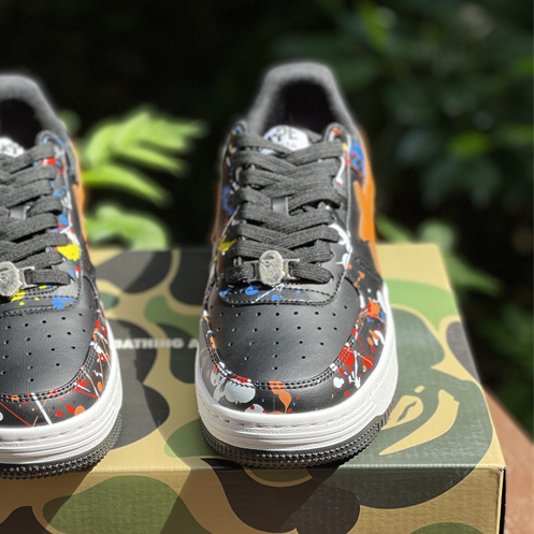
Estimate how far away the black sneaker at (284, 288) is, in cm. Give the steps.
Opposite edges: (297, 61), (295, 466)
Actual size across the view ≈ 22.5 cm
Apparent size = √((297 - 295)² + (466 - 61)²) = 405 px
Focal length ≈ 1470 px
Depth = focal length × actual size / apparent size = 1470 × 22.5 / 405 = 81.7 cm
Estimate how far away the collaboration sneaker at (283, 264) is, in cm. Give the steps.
Opposite edges: (296, 61), (296, 465)
Actual size across the view ≈ 22.5 cm
Apparent size = 465 - 61 = 404 px
Depth = focal length × actual size / apparent size = 1470 × 22.5 / 404 = 81.9 cm
